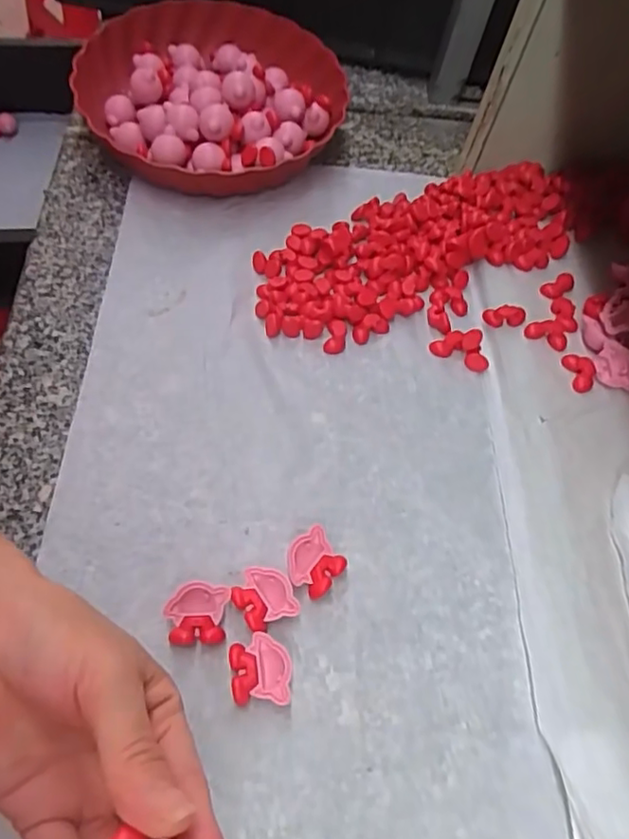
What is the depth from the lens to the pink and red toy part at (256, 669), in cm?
33.6
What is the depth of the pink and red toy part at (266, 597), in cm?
35.4
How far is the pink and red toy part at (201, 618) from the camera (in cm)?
34.7
